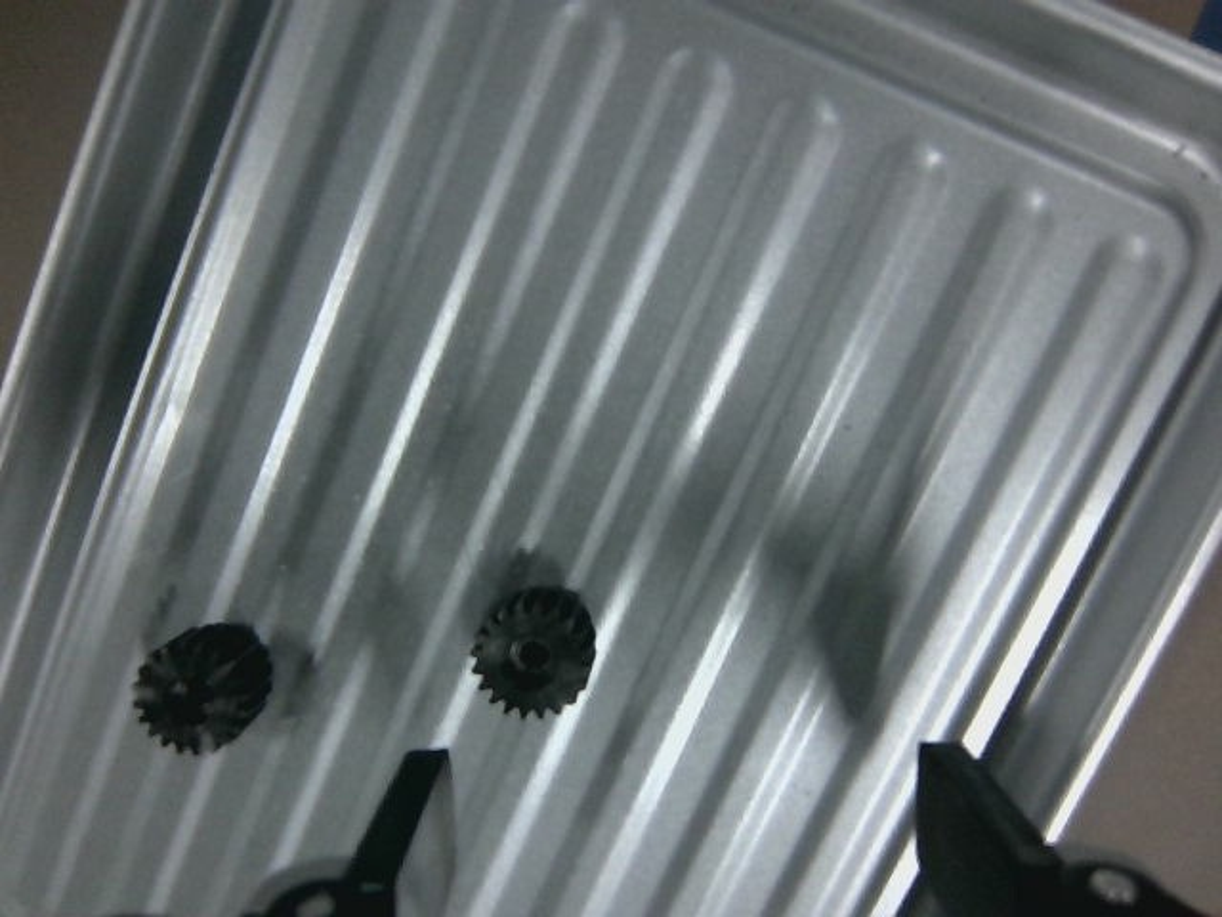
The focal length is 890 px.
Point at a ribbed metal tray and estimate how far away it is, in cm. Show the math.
Location: (774, 325)
Edge pixels: (113, 458), (1144, 458)
Span in the image = 1144 - 113 = 1031 px
Real span ≈ 18.9 cm
Distance from the camera = focal length * real span / span in the image = 890 * 18.9 / 1031 = 16.3 cm
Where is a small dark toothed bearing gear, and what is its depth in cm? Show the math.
Location: (531, 650)
Edge pixels: (533, 587), (533, 711)
Span in the image = 711 - 587 = 124 px
Real span ≈ 2.2 cm
Distance from the camera = focal length * real span / span in the image = 890 * 2.2 / 124 = 15.8 cm
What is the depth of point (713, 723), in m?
0.17
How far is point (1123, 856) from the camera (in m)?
0.17
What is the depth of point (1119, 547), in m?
0.16
